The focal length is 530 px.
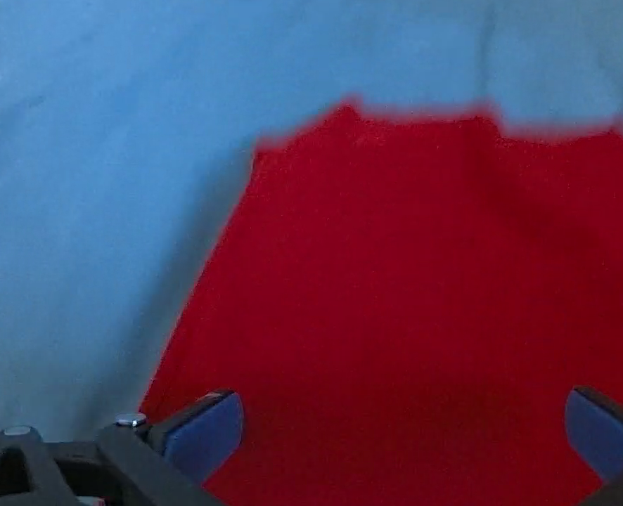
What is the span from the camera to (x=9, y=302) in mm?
200

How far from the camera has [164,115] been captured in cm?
29.7

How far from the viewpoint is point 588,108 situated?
0.32 metres

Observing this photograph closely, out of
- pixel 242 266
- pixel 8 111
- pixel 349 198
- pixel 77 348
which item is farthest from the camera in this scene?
pixel 8 111

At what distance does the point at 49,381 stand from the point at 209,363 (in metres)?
0.07

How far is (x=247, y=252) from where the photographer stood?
217 millimetres

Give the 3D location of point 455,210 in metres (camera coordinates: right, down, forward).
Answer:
(0.066, -0.020, 0.236)

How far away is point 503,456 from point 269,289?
10.6 cm

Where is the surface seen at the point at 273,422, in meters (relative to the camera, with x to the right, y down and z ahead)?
(-0.013, 0.055, 0.165)

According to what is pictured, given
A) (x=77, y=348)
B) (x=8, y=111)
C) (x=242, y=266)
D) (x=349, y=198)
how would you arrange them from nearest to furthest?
1. (x=77, y=348)
2. (x=242, y=266)
3. (x=349, y=198)
4. (x=8, y=111)

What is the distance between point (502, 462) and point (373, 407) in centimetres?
4.7

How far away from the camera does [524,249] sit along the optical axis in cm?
21.8

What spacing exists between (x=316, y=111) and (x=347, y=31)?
0.430ft

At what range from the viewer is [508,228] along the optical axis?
0.23 meters

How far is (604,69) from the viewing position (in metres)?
0.37

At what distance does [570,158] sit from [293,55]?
0.20m

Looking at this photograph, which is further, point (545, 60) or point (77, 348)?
point (545, 60)

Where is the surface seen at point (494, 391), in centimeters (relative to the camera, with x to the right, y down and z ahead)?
(6.3, 4.8, 17.0)

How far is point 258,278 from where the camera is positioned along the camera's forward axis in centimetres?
20.7

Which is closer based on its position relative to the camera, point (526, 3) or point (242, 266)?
point (242, 266)

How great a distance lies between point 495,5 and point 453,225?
353 millimetres

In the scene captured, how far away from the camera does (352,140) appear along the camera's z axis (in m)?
0.28

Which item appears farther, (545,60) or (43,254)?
(545,60)
